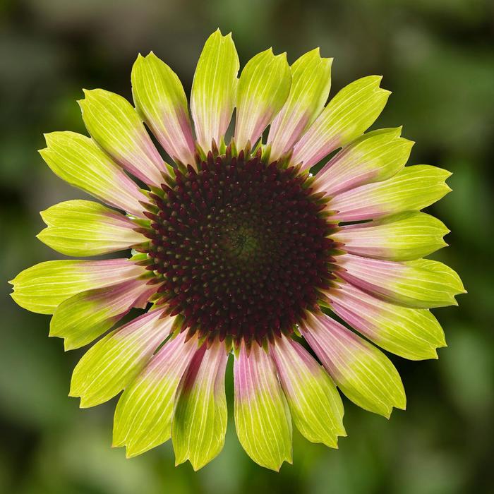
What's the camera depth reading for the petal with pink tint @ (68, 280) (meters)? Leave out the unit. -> 0.21
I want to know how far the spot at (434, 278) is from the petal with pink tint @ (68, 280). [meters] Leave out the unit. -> 0.08
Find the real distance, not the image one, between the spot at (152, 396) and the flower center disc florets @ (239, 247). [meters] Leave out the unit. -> 0.04
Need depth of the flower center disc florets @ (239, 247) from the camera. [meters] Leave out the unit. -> 0.21
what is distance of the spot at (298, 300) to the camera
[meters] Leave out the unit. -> 0.22
